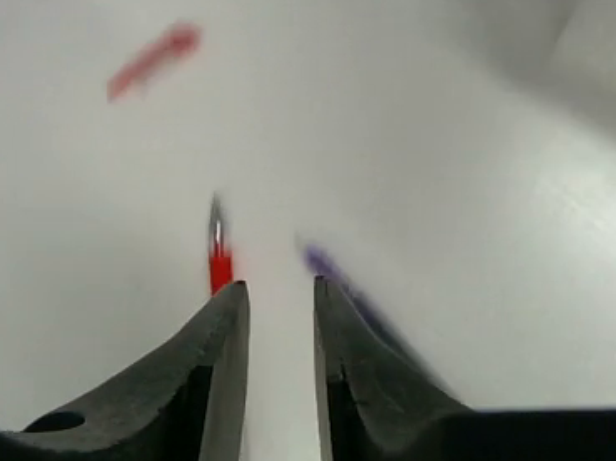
you're the gripper. is the red pen at (x=221, y=253) less than 70 mm from your fingertips? No
